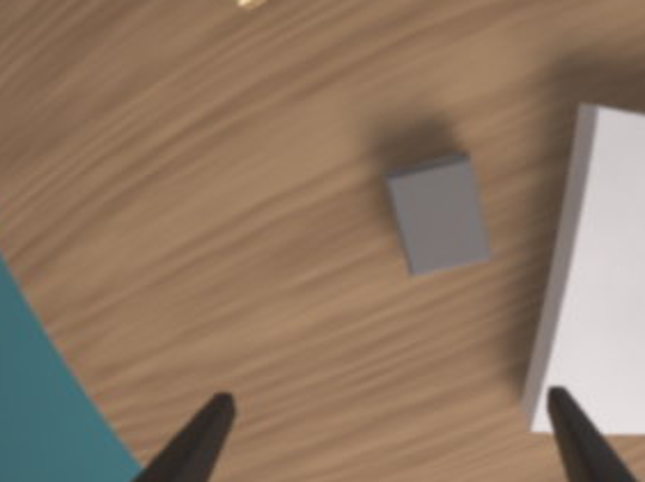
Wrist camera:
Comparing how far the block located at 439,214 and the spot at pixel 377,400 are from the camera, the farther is the spot at pixel 377,400.
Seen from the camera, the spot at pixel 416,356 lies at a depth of 22 centimetres.
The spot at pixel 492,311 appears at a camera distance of 21 centimetres.
